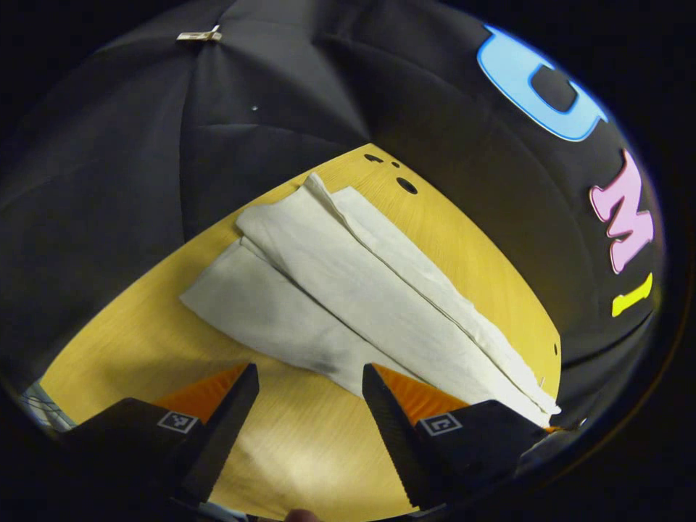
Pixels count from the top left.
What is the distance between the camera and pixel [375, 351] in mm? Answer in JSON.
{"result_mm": 173}
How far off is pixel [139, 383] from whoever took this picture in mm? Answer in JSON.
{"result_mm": 75}
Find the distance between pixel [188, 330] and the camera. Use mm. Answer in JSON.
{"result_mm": 116}
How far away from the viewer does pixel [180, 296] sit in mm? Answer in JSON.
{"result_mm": 125}
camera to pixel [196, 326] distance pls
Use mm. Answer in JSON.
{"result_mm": 121}
